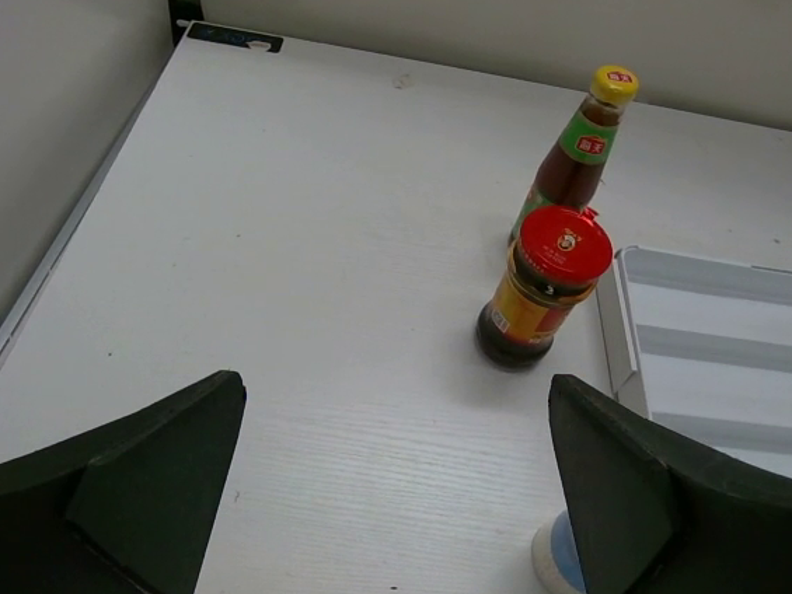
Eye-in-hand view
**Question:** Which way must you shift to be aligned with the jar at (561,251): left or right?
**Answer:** Right for the jar at (561,251).

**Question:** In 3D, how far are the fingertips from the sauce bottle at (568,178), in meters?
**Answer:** It's 0.352 meters.

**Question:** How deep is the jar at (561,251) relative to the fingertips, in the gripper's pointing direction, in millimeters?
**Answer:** 187 millimeters from the fingertips.

